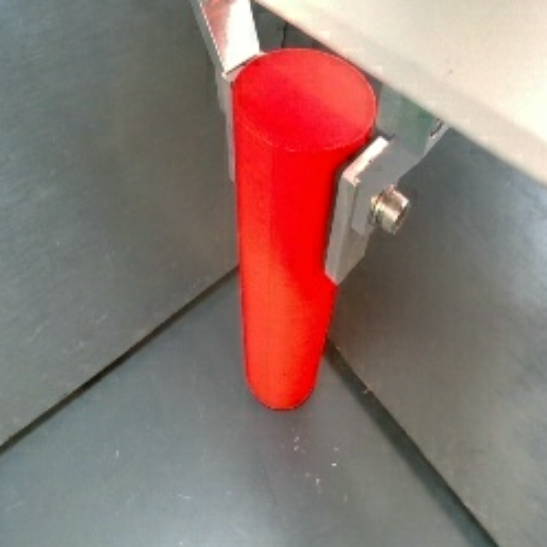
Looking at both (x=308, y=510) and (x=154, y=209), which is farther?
(x=154, y=209)

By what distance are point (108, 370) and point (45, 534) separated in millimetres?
80

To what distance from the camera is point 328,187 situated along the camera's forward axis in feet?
0.400

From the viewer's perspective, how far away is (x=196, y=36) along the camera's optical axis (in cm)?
25.8

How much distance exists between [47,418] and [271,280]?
18.0 cm

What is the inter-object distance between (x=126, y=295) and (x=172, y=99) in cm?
11.2

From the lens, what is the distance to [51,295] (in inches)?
8.61

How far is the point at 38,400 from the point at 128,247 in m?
0.093

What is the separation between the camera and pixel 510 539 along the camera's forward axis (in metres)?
0.178

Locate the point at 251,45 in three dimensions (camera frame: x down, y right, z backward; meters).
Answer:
(-0.068, -0.009, -0.137)

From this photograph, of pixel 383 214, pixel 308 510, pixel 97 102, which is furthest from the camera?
pixel 97 102

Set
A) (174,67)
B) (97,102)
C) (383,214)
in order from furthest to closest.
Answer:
1. (174,67)
2. (97,102)
3. (383,214)

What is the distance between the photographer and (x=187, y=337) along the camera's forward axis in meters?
0.257

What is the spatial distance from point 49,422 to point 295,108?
0.220 metres

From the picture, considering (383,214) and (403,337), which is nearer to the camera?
(383,214)

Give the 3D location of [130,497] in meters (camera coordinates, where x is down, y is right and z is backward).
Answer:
(0.101, -0.086, -0.202)

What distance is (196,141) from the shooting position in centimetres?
26.1

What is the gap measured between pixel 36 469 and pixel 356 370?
0.209 m

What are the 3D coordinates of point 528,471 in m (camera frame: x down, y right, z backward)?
(0.077, 0.132, -0.177)

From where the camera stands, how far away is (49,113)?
0.216 m

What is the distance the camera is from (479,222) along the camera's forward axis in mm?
200

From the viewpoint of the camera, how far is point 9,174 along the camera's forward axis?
20.7cm
